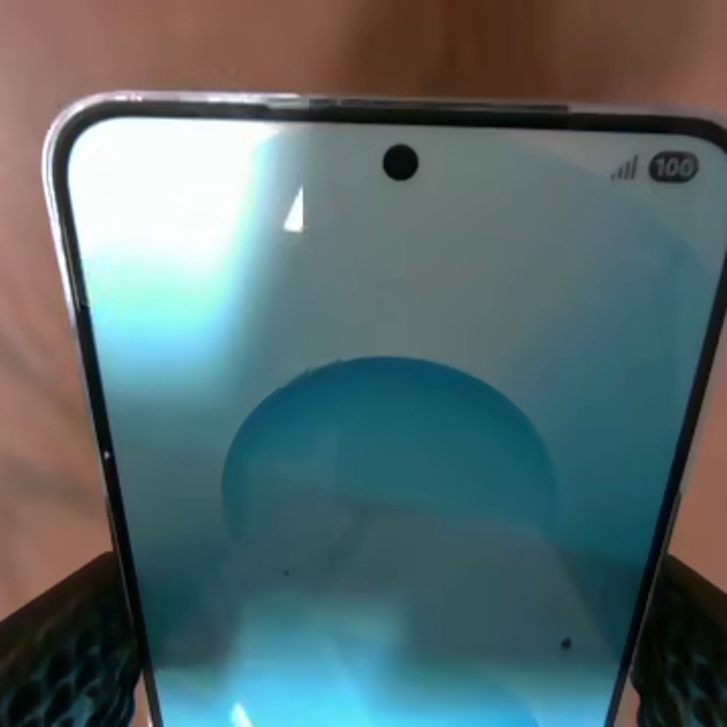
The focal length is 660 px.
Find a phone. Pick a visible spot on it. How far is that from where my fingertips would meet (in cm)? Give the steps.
Where the fingertips would meet: pixel (372, 597), depth: about 9.5 cm
Phone: pixel (398, 289), depth: about 7.1 cm
Ahead = object depth - fingertip depth = 7.1 - 9.5 = -2.4 cm
Right of the fingertips: about 0.3 cm
Down from the fingertips: about -4.2 cm
Straight-line distance = sqrt(ahead^2 + right^2 + down^2) = sqrt((-2.4)^2 + 0.3^2 + (-4.2)^2) = 4.8 cm
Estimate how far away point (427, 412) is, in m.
0.076
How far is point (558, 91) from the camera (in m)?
0.285
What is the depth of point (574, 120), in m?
0.064
